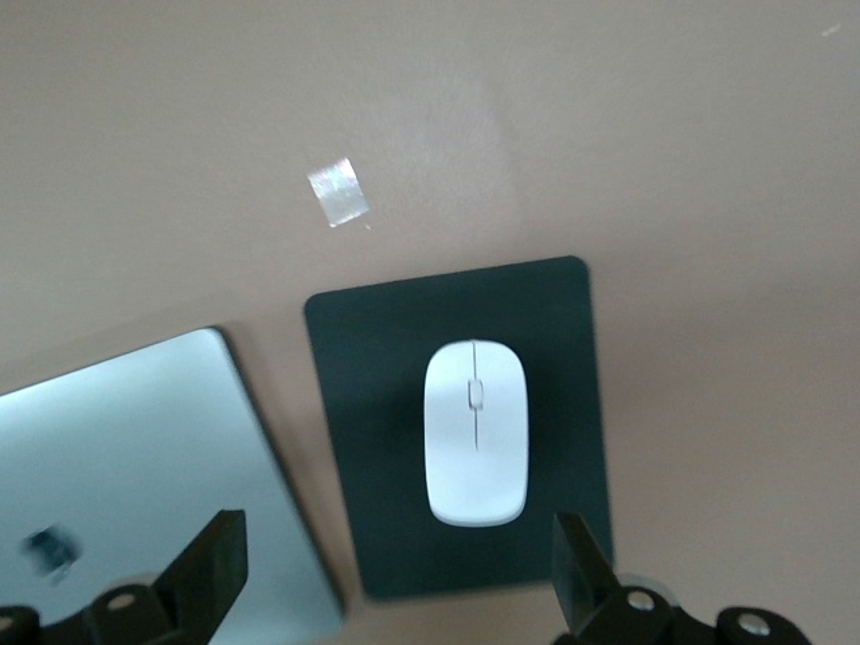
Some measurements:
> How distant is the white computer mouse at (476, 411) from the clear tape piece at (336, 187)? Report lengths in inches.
5.8 in
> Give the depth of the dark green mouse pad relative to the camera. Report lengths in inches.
11.8 in
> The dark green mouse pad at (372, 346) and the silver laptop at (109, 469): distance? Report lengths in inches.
6.9 in
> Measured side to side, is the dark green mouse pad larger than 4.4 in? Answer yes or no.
yes
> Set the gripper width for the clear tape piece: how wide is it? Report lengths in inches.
0.9 in
